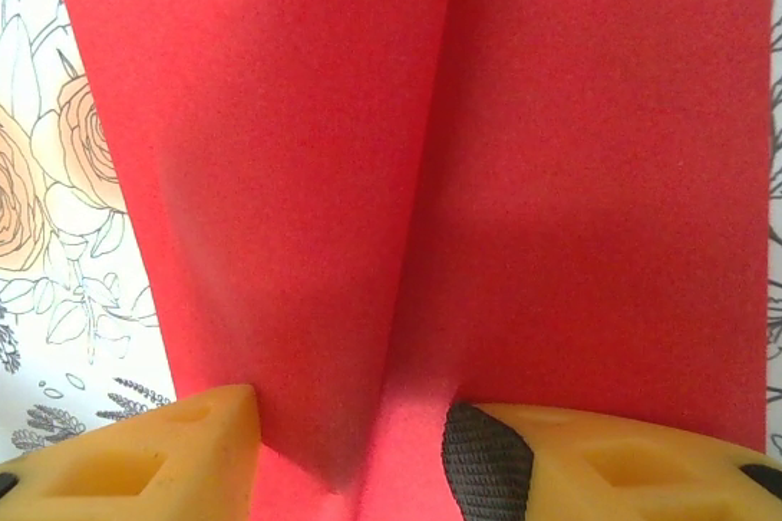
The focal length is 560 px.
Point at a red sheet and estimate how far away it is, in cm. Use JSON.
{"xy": [553, 244], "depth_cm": 7.4}
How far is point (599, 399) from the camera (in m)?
0.08
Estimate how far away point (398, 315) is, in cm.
8.6
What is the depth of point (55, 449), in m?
0.07
